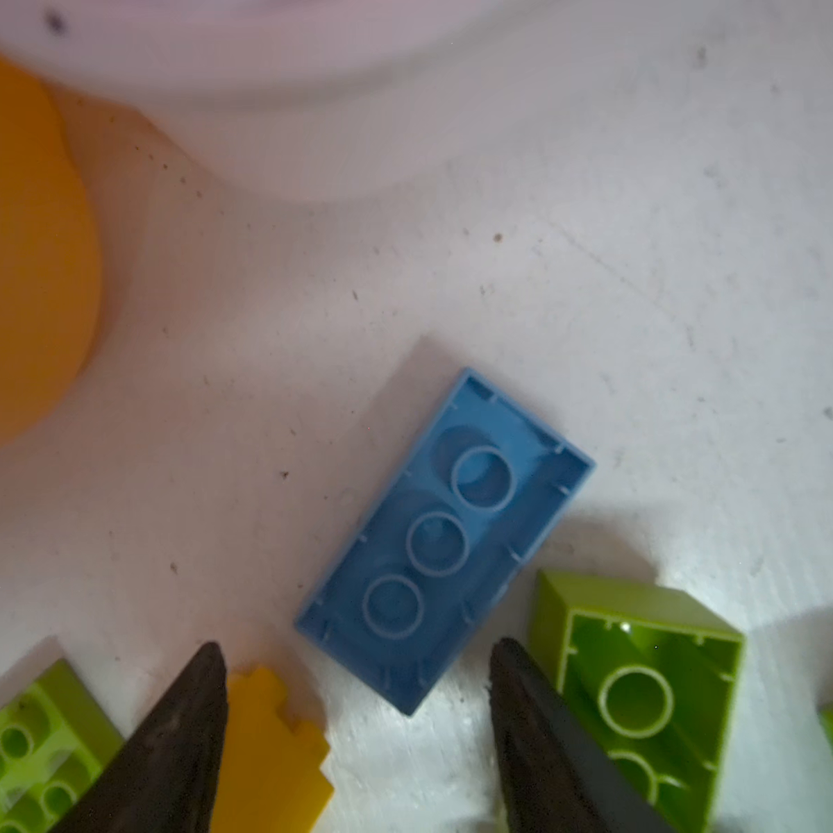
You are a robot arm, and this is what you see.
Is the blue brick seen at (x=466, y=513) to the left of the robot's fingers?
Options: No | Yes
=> No
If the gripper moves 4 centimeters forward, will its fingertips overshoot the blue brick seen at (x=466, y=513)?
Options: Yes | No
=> Yes
